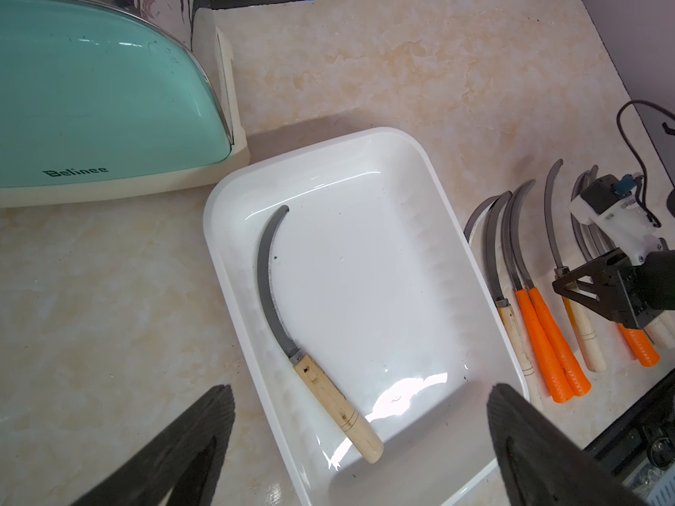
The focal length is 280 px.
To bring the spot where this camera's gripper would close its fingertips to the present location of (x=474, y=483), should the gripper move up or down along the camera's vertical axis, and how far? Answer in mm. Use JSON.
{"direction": "down", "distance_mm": 159}

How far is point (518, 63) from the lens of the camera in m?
0.465

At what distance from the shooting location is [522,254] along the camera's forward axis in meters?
0.406

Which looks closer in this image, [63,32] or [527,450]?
[527,450]

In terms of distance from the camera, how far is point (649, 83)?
52.6 cm

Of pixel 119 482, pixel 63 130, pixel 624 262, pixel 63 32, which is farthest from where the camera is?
pixel 624 262

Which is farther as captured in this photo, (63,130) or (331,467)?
(331,467)

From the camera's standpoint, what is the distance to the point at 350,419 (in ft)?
0.998

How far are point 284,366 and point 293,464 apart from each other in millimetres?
90

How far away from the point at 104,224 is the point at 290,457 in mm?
282

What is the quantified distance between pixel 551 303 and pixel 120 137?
0.540 meters

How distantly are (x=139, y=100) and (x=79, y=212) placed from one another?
0.574 feet

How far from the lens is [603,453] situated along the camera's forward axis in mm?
380

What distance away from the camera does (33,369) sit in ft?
0.929

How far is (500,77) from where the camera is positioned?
451 mm

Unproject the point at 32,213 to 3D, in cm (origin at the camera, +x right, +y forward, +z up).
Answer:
(-29.9, 30.0, 3.7)

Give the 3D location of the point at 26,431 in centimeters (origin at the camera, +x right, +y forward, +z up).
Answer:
(-27.2, 27.6, -14.6)

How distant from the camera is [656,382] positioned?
41.9cm

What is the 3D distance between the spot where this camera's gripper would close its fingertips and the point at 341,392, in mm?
252

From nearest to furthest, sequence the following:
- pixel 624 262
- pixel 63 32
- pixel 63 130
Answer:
pixel 63 32 → pixel 63 130 → pixel 624 262

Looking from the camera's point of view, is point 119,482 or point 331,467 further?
point 331,467

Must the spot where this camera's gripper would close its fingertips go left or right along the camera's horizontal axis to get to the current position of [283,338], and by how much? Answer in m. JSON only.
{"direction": "left", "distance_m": 0.064}

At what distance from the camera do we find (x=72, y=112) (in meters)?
0.198

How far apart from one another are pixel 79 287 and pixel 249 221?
0.169m

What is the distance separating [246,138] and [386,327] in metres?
0.277

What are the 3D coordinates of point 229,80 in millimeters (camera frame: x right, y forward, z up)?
(-119, 320, 181)

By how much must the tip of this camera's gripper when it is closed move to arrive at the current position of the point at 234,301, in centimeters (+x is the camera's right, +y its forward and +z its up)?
(-9.6, 15.9, 0.8)
